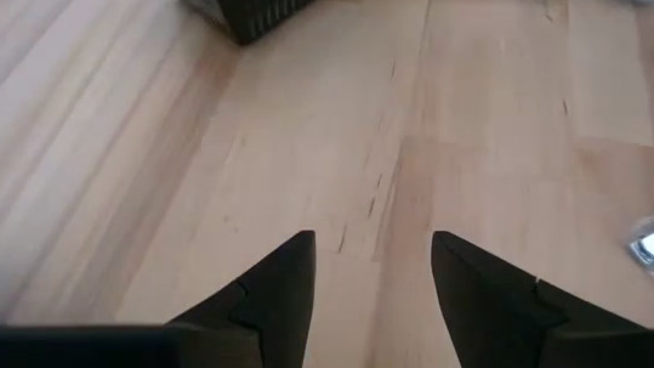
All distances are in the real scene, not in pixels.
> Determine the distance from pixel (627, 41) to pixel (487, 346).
0.259 metres
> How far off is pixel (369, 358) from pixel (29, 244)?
0.174 metres
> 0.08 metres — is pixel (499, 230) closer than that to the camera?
no
